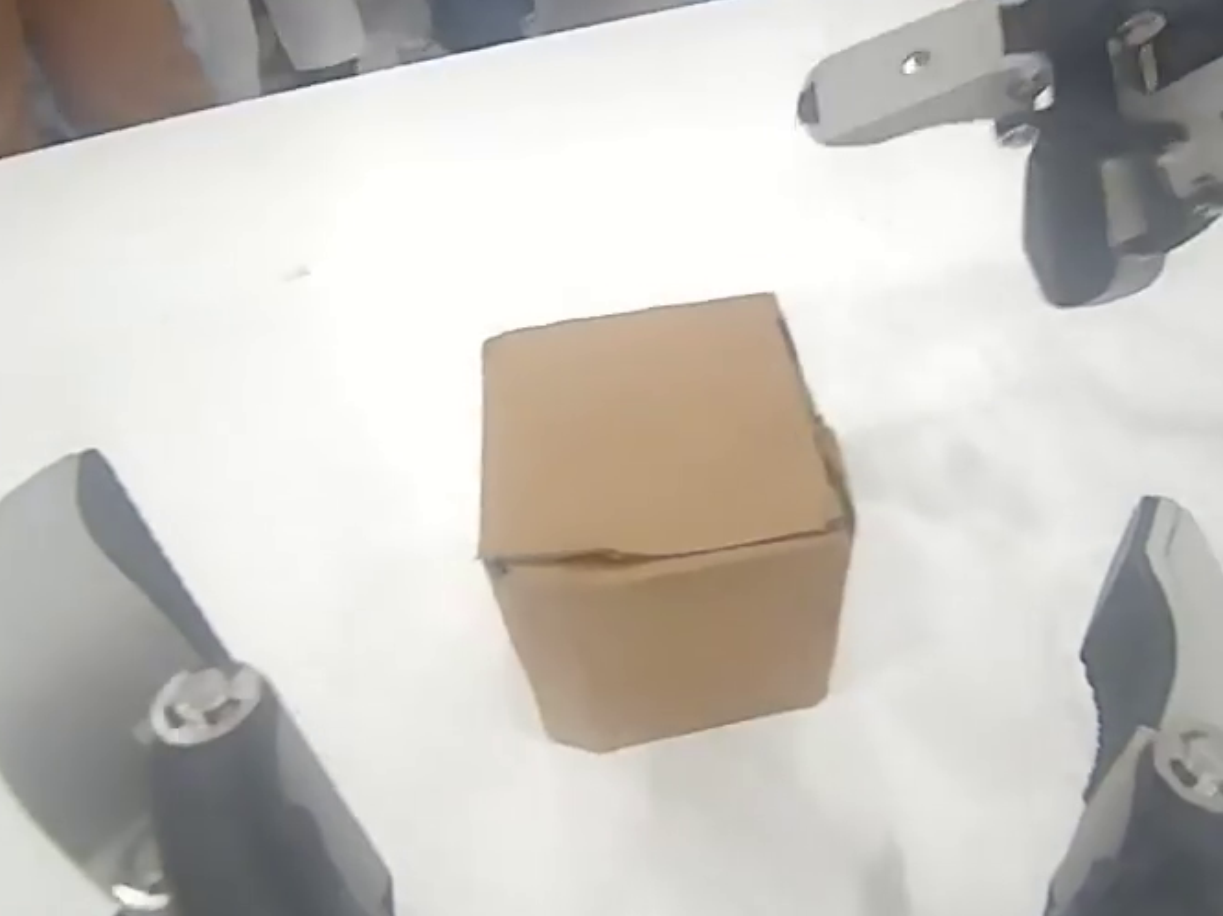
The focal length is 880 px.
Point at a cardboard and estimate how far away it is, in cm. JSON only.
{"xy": [668, 514], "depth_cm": 19.4}
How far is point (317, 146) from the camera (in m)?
0.461
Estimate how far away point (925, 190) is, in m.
0.425
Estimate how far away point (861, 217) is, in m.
0.410
